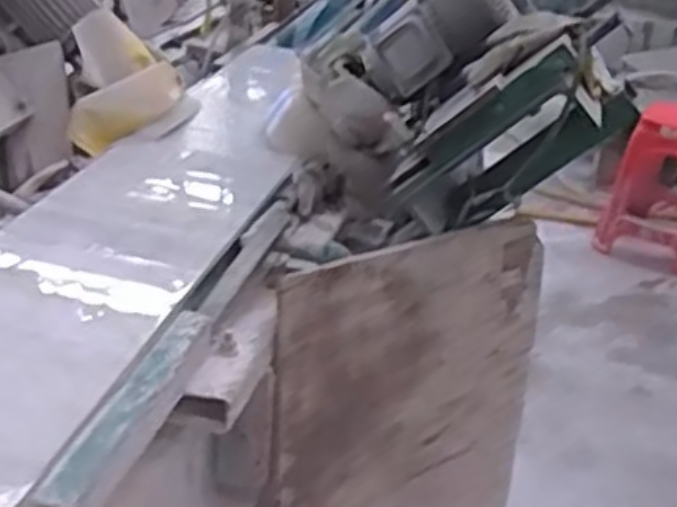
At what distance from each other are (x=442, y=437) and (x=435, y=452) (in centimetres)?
2.8

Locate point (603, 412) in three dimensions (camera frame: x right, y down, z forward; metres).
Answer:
(0.646, 0.386, 2.324)

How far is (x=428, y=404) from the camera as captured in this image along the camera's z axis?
5.009 ft

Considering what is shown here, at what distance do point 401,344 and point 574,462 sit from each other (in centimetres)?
89.1

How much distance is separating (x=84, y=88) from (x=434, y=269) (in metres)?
0.682

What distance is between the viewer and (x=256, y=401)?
1.276 metres

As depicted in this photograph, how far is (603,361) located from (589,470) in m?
0.491

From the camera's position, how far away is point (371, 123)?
5.309 feet

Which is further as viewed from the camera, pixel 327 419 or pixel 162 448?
pixel 327 419

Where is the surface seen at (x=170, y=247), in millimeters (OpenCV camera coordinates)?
(-227, -8, 1303)

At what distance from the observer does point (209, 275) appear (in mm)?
1254

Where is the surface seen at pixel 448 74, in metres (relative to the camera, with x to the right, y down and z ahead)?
(0.171, -0.277, 1.493)

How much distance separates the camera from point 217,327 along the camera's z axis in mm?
1242

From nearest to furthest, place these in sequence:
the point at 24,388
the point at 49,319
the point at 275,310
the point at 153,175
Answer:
the point at 24,388
the point at 49,319
the point at 275,310
the point at 153,175

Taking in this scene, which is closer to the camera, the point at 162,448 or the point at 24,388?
the point at 24,388

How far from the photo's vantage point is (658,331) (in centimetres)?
267.7

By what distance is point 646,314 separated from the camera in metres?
2.756

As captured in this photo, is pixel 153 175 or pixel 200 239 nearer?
pixel 200 239

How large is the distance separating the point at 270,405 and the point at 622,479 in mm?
1123

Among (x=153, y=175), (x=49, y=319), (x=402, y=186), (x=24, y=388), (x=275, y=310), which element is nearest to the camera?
(x=24, y=388)

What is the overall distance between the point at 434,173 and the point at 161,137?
53.5cm

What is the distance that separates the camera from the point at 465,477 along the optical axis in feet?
5.410

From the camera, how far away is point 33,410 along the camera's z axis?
984mm
